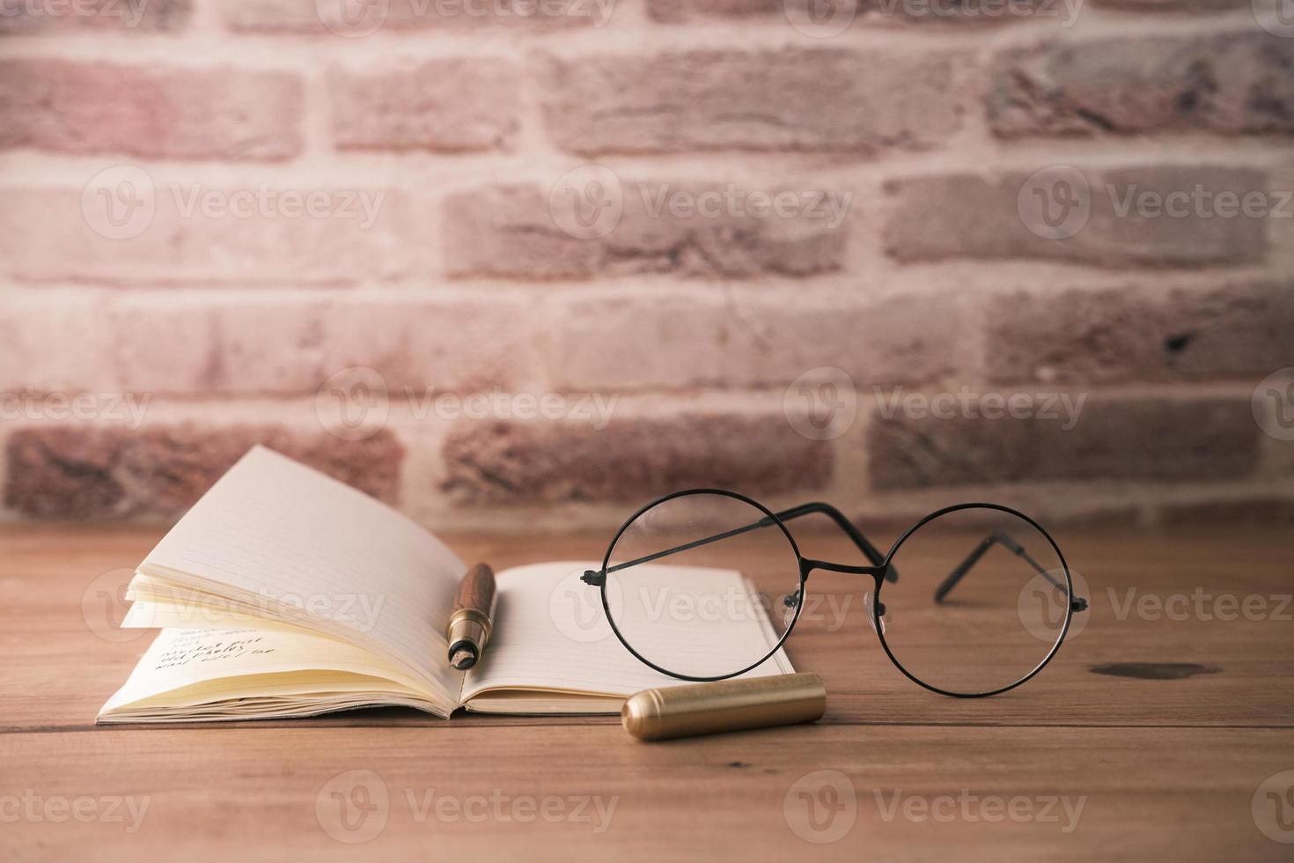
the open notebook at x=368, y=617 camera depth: 34 centimeters
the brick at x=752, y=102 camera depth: 51 centimeters
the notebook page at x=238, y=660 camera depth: 33 centimeters
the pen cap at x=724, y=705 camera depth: 32 centimeters
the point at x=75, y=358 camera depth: 52 centimeters
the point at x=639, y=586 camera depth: 37 centimeters
